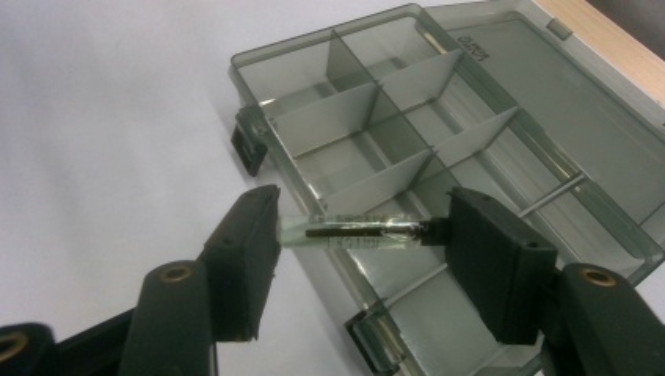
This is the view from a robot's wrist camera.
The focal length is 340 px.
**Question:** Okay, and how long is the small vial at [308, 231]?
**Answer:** The overall length of the small vial at [308, 231] works out to 3.7 cm.

